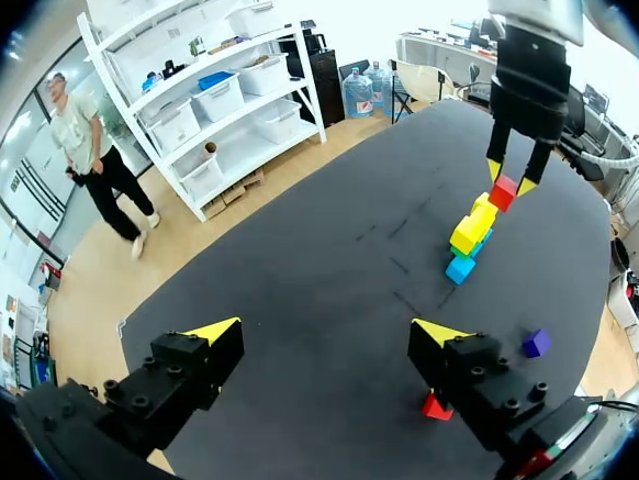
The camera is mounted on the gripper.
<question>i need the depth for the spot at 251,52</question>
<answer>It's roughly 1.25 meters from the lens.</answer>
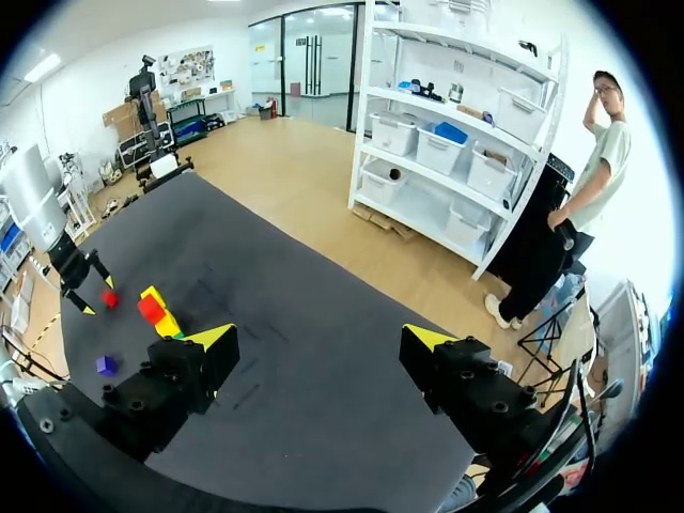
<question>i need the depth for the spot at 226,414</question>
<answer>It's roughly 0.25 meters from the lens.</answer>
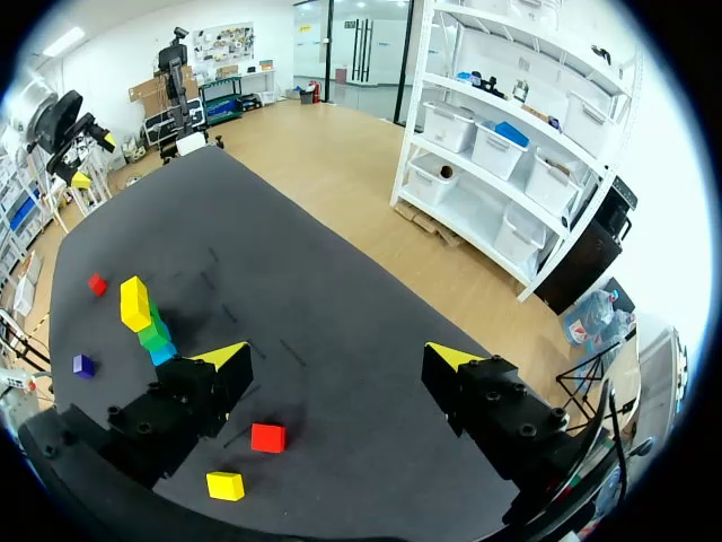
<question>i need the depth for the spot at 378,140</question>
<answer>It's roughly 2.40 meters from the lens.</answer>
